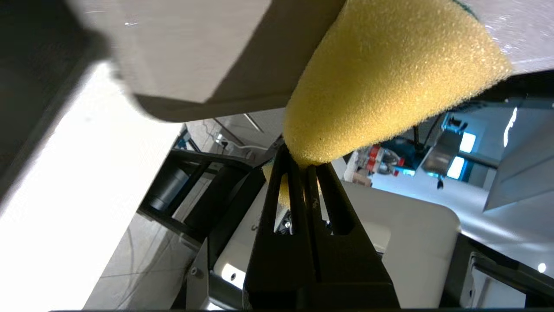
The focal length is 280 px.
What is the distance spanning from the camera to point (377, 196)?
1.053 feet

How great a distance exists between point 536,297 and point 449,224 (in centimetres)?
9.9

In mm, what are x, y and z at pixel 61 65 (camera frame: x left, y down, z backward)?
(130, -58, -171)

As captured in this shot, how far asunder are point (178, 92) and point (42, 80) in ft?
0.29

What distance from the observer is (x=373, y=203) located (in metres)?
0.32

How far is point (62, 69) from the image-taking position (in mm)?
172

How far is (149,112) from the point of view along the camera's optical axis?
0.754ft

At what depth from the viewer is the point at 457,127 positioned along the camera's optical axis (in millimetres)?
1350

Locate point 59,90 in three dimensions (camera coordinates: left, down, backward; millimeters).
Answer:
(134, -44, -174)

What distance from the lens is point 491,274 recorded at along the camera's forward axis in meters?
0.27

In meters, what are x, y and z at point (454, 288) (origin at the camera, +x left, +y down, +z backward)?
(-0.156, 0.111, -0.242)

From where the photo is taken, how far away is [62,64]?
171 millimetres

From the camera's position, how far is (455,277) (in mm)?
245

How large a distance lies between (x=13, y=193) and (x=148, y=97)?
105 millimetres

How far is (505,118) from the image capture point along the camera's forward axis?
4.555 ft
